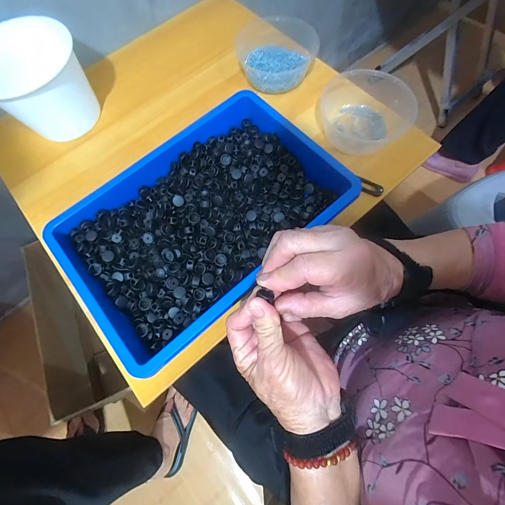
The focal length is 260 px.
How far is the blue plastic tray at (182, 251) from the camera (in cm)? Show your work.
Endpoints: (94, 323), (307, 136)
Physical size ≈ 41.0 cm
Size in the image = √((307 − 94)² + (323 − 136)²) = 283 px
Depth = focal length × physical size / size in the image = 260 × 41.0 / 283 = 37.7 cm
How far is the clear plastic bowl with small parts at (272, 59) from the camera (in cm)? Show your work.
Endpoints: (235, 47), (319, 47)
Physical size ≈ 15.6 cm
Size in the image = 319 − 235 = 84 px
Depth = focal length × physical size / size in the image = 260 × 15.6 / 84 = 48.3 cm
